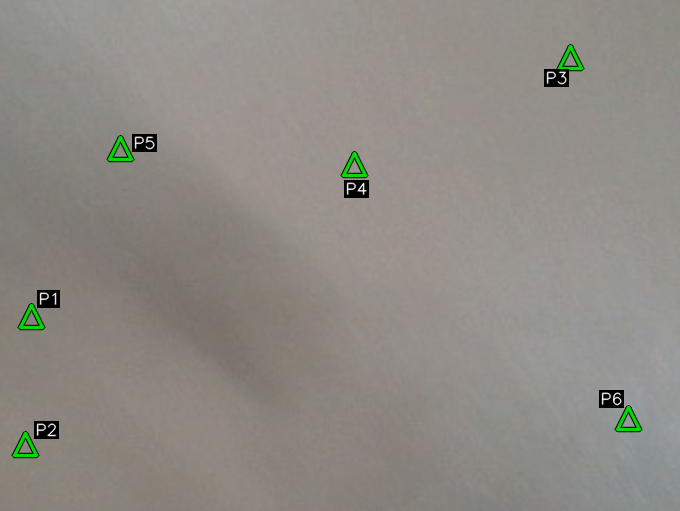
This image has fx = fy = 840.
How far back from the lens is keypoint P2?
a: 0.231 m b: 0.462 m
a
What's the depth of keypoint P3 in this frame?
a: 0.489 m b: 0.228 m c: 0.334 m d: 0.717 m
b
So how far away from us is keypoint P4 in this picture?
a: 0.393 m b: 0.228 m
b
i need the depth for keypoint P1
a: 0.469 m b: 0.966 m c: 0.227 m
c
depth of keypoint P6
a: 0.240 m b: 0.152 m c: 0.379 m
a
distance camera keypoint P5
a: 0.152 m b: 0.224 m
b
